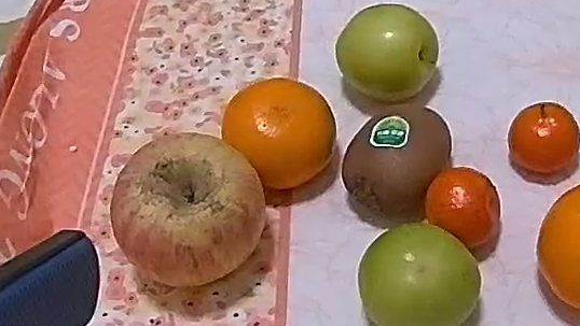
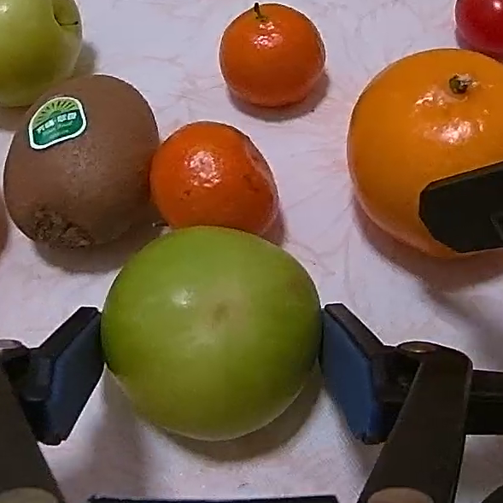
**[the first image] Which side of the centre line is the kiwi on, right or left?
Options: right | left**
right

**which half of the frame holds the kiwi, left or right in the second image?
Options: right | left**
left

